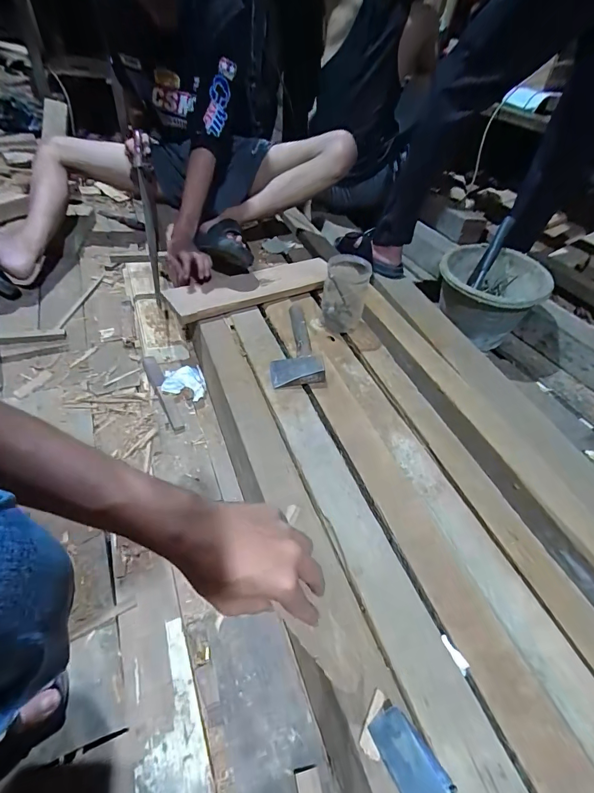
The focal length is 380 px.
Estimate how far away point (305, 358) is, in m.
0.811
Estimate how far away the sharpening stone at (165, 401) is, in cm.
84.7
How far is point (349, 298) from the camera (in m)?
0.838
